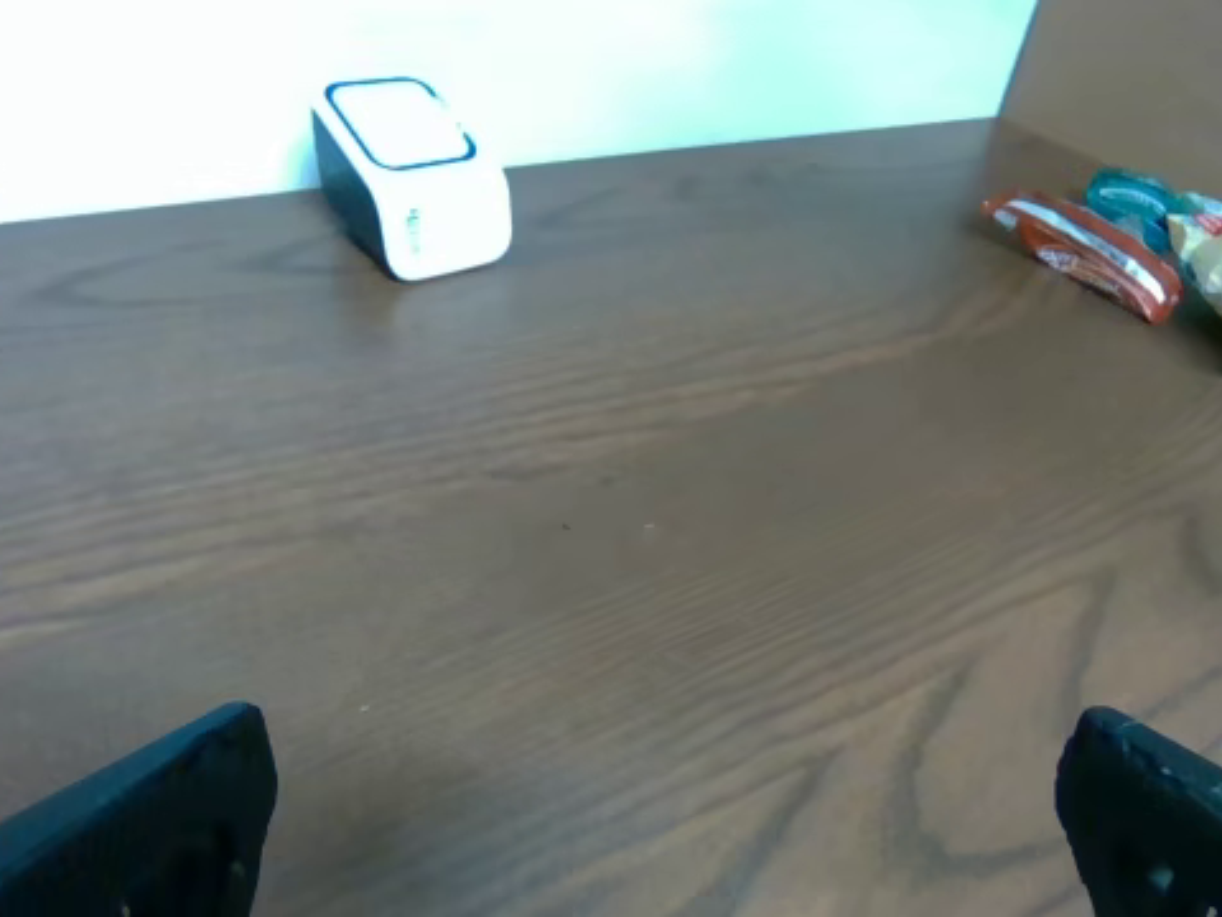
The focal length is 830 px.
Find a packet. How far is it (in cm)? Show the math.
Pixel: (1065, 233)
Endpoints: (996, 197), (1178, 299)
Apparent size = sqrt((1178 - 996)**2 + (299 - 197)**2) = 209 px
True size ~ 15.7 cm
Depth = focal length * true size / apparent size = 830 * 15.7 / 209 = 62.3 cm
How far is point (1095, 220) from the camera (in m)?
0.624
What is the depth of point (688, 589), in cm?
35.5
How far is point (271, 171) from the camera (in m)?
0.576
